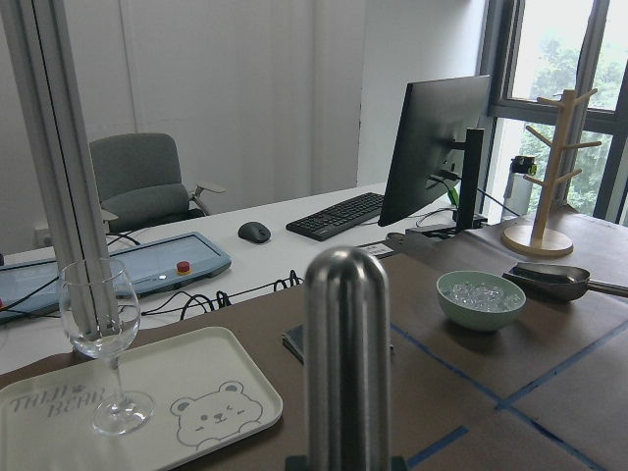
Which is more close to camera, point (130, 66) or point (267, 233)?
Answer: point (267, 233)
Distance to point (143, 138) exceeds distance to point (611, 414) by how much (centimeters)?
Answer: 166.3
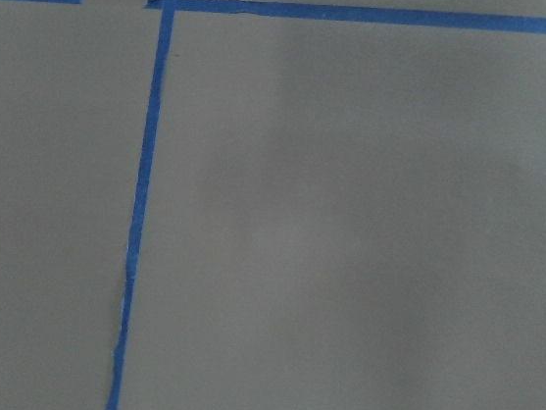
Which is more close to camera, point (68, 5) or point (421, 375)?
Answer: point (421, 375)
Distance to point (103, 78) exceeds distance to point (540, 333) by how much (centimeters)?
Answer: 5.2
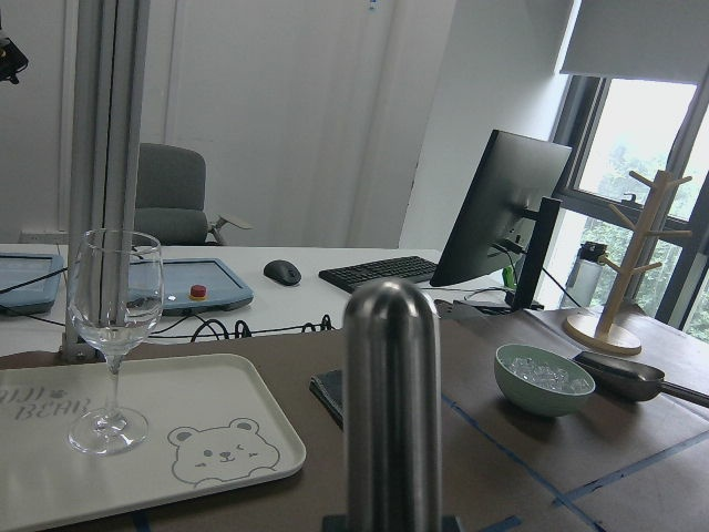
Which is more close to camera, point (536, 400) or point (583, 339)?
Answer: point (536, 400)
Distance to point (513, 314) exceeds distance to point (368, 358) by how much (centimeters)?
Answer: 97.3
